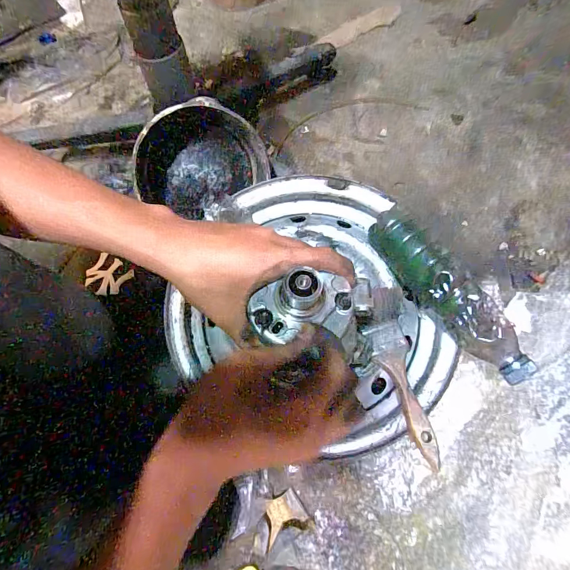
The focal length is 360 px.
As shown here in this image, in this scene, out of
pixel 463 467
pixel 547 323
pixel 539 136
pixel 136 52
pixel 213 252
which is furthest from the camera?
pixel 136 52

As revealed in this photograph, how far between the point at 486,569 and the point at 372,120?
718 millimetres

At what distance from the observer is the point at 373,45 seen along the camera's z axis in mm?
795

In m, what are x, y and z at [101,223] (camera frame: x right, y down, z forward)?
(-0.140, -0.047, 0.273)

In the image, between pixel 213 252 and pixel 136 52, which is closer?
pixel 213 252

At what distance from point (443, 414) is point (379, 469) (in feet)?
0.356

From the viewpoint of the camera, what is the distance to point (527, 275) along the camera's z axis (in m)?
0.596

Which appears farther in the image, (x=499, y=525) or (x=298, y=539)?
(x=298, y=539)

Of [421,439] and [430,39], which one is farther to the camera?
[430,39]

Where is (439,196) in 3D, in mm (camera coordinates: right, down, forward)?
(286, -164, 660)

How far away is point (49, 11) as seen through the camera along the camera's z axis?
2.716ft

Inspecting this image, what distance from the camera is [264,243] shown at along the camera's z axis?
299 mm

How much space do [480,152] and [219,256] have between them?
0.634 meters

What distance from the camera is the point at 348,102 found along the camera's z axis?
2.420ft

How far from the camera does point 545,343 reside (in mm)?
500

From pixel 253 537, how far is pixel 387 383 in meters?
0.288

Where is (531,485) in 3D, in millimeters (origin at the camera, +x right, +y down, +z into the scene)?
(260, 212, 376)

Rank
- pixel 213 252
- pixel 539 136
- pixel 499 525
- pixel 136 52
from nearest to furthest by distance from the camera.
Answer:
1. pixel 213 252
2. pixel 499 525
3. pixel 539 136
4. pixel 136 52

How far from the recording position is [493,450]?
43.8cm

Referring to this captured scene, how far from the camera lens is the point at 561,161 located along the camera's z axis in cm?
67.8

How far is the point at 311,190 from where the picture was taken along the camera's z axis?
0.510 m

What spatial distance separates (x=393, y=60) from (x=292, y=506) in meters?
0.884

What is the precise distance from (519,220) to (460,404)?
37.5cm
